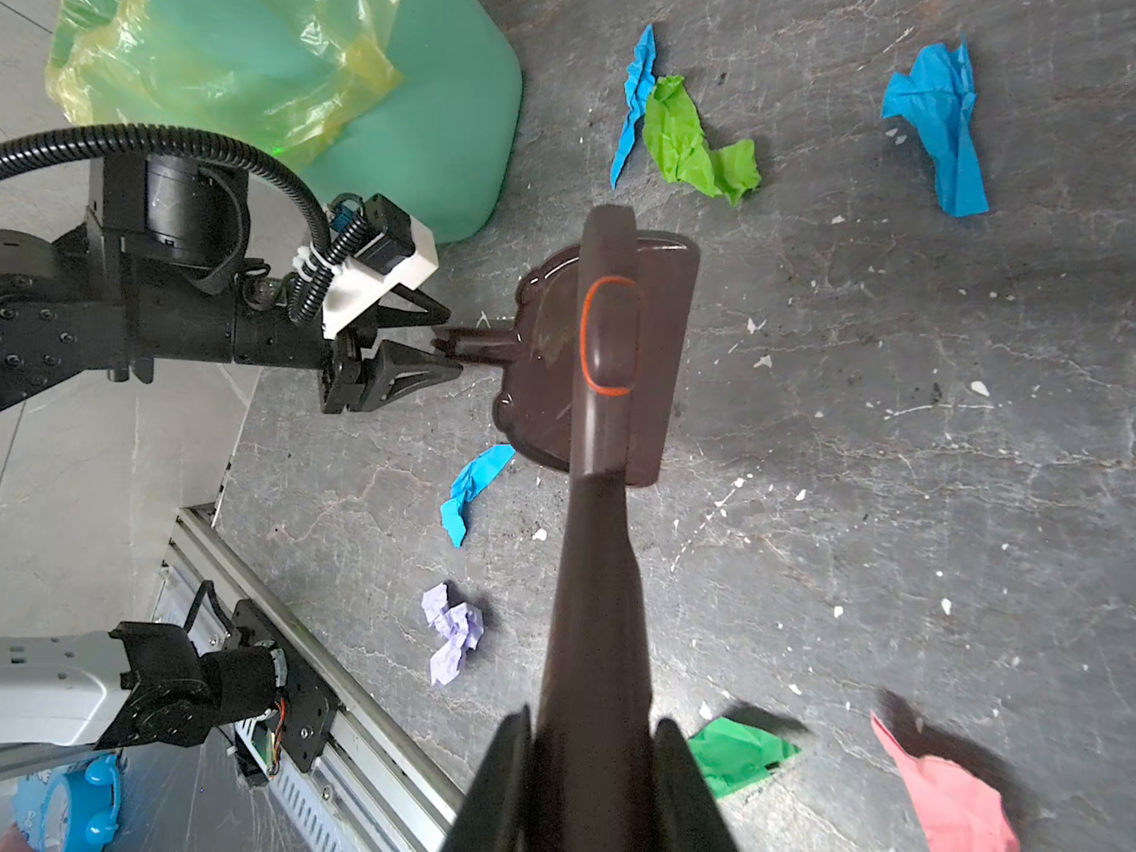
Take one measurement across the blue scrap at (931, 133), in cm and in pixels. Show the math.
Physical span ≈ 8.4 cm
Edges: (922, 48), (940, 206)
Apparent span = √((940 − 922)² + (206 − 48)²) = 159 px
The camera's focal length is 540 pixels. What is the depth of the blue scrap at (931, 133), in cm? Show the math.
Depth = focal length × physical span / apparent span = 540 × 8.4 / 159 = 28.5 cm
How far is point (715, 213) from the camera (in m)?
0.373
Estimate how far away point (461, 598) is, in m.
0.440
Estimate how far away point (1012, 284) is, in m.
0.276
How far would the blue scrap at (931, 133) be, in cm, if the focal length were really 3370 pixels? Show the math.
Depth = focal length × physical span / apparent span = 3370 × 8.4 / 159 = 178.0 cm
